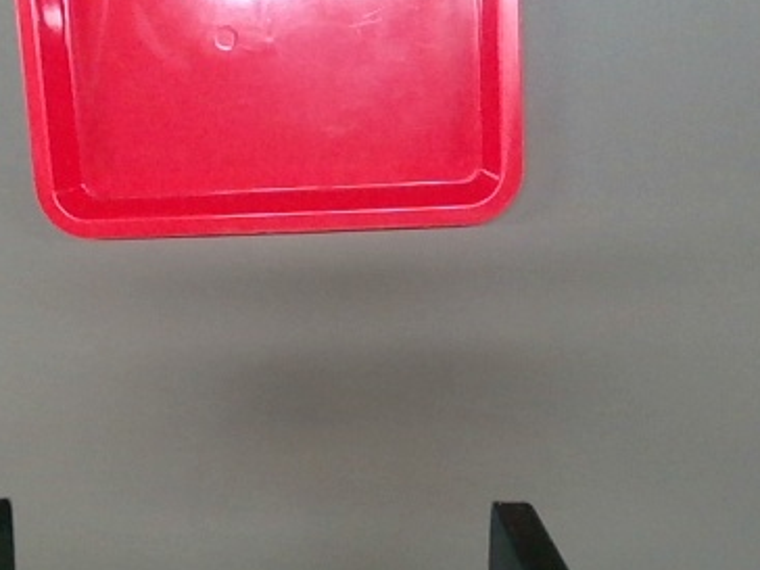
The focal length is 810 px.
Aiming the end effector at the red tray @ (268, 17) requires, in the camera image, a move up.
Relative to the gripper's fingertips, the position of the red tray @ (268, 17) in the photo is higher.
